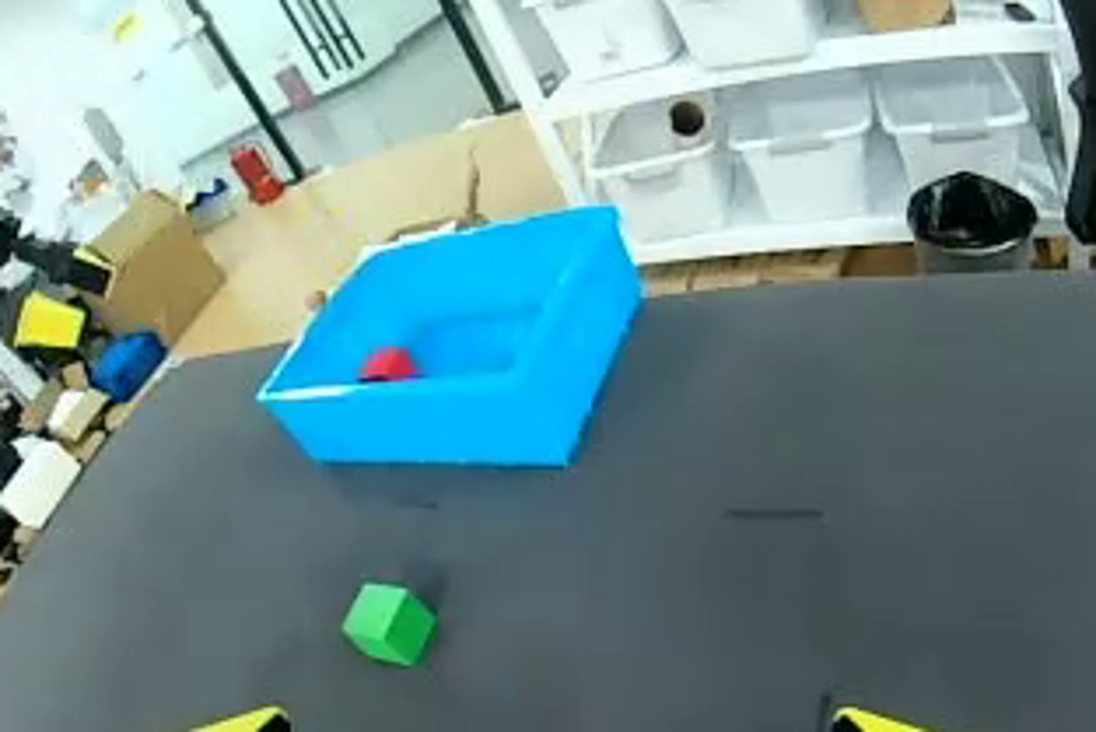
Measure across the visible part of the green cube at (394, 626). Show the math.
Physical size: about 4.5 cm
Opposite edges: (355, 603), (430, 648)
Apparent size = sqrt((430 - 355)^2 + (648 - 603)^2) = 87 px
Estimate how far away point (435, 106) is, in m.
3.451
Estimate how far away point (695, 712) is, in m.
0.289
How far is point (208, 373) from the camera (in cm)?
73.2
